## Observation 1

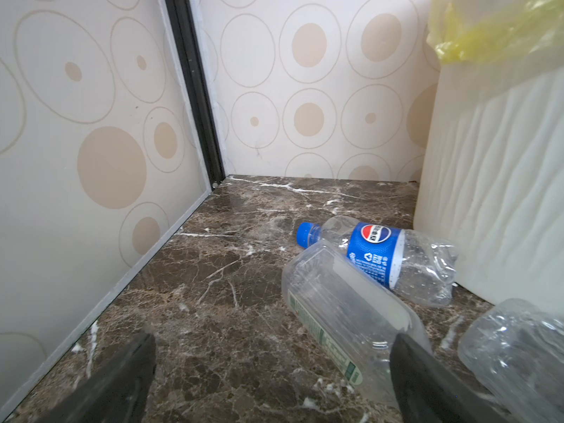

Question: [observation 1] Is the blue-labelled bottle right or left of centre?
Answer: right

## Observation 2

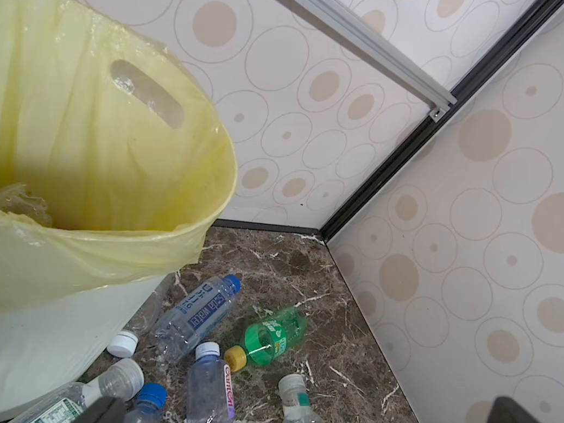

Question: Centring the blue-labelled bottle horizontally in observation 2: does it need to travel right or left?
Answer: right

